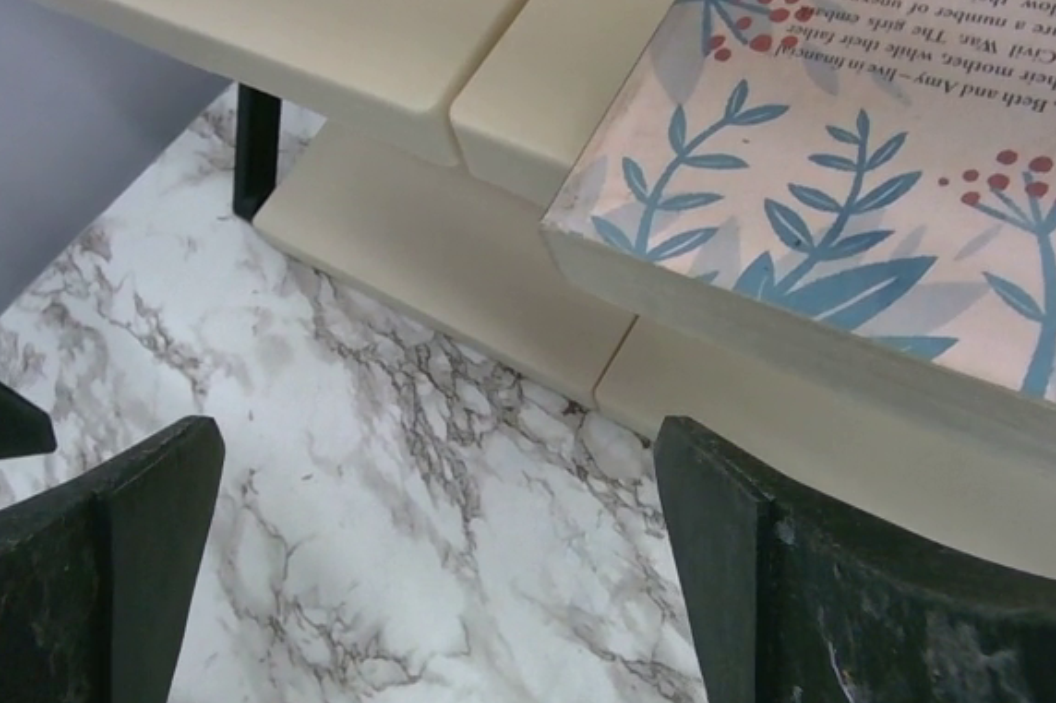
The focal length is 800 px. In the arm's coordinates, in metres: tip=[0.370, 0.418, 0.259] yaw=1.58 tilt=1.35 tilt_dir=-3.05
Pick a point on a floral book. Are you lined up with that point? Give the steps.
Floral book: at (905, 189)
Spot straight below the gripper: (628, 600)
Error right in the image ≈ 0.082 m
Error up in the image ≈ 0.020 m
Image right, in the arm's axes = (cos(yaw), sin(yaw)) = (cos(1.58), sin(1.58)) = (-0.009, 1.000)
Image up, in the arm's axes = (-sin(yaw), cos(yaw)) = (-1.000, -0.009)
Move = error right × image right + error up × image up = 0.082 × (-0.009, 1.000) + 0.020 × (-1.000, -0.009) = (-0.021, 0.082) m
New position = tip + move = (0.370, 0.418) + (-0.021, 0.082) = (0.349, 0.500) m
Length of the move = √((-0.021)² + 0.082²) = 0.085 m
Lined up (within 0.02 m)? 0.085 ≥ 0.02, so no
